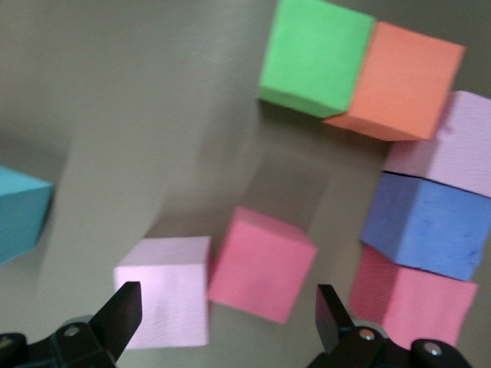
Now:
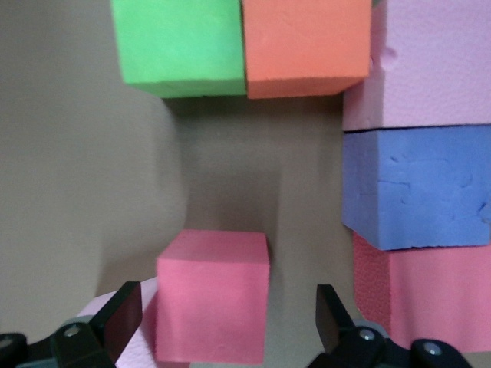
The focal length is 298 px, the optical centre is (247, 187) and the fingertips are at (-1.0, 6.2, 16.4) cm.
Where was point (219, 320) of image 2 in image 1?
[265, 280]
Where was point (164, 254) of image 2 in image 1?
[239, 219]
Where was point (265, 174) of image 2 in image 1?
[313, 183]
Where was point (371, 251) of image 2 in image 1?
[379, 265]
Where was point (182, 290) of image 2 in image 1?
[248, 249]
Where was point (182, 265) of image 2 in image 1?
[254, 231]
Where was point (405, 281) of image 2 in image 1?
[404, 291]
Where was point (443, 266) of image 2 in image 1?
[434, 287]
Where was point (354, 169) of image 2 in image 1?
[387, 200]
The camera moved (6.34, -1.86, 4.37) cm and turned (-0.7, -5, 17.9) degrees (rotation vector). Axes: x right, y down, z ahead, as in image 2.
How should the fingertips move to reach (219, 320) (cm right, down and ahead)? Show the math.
Match in image 1: (265, 280)
Lens distortion: small
With the camera's turn undone = (265, 280) rotated by (0.7, 5, -17.9) degrees = (318, 263)
Shift in x = 318 − 219 = 99 px
Pixels from centre = 318 − 247 = 71 px
Depth = (focal length × move right − pixels from centre × move ahead) ÷ shift = (298 × 6.34 − 71 × 4.37) ÷ 99 = (1889.32 − 310.27) ÷ 99 = 1579.05 ÷ 99 = 15.9 cm
Right of the camera = (x − centre x) × depth ÷ focal length = (219 − 247) × 15.9 ÷ 298 = -1.5 cm
Down from the camera = (y − centre y) × depth ÷ focal length = (320 − 187) × 15.9 ÷ 298 = 7.1 cm
Offset = (right, down, depth) − fingertips = (-1.5, 7.1, 15.9) − (-1.0, 6.2, 16.4) = (-0.5, 0.9, -0.5) cm
Between the fingers? yes
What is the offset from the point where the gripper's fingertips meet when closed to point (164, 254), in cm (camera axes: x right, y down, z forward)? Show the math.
Match in image 1: (239, 219)
Lens distortion: small
With the camera's turn undone = (239, 219) rotated by (0.7, 5, -17.9) degrees = (274, 212)
Shift in x = 274 − 164 = 110 px
Pixels from centre = 274 − 247 = 27 px
Depth = (focal length × move right − pixels from centre × move ahead) ÷ shift = (298 × 6.34 − 27 × 4.37) ÷ 110 = (1889.32 − 117.99) ÷ 110 = 1771.33 ÷ 110 = 16.1 cm
Right of the camera = (x − centre x) × depth ÷ focal length = (164 − 247) × 16.1 ÷ 298 = -4.5 cm
Down from the camera = (y − centre y) × depth ÷ focal length = (254 − 187) × 16.1 ÷ 298 = 3.6 cm
Offset = (right, down, depth) − fingertips = (-4.5, 3.6, 16.1) − (-1.0, 6.2, 16.4) = (-3.5, -2.6, -0.3) cm
Between the fingers? no
